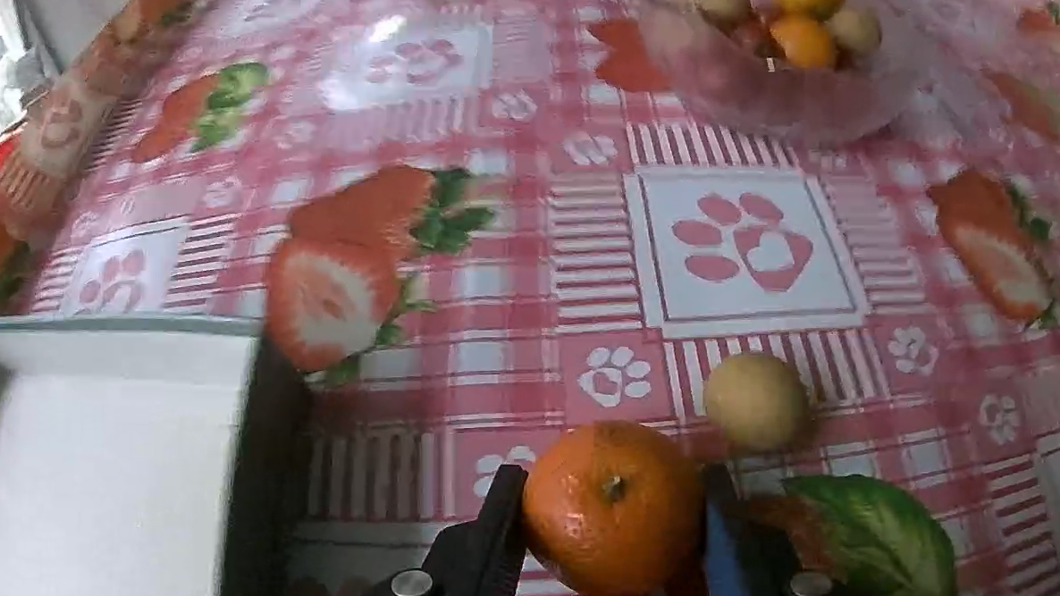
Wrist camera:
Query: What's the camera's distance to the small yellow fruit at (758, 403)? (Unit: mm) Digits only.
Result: 134
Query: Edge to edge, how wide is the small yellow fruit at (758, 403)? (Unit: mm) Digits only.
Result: 25
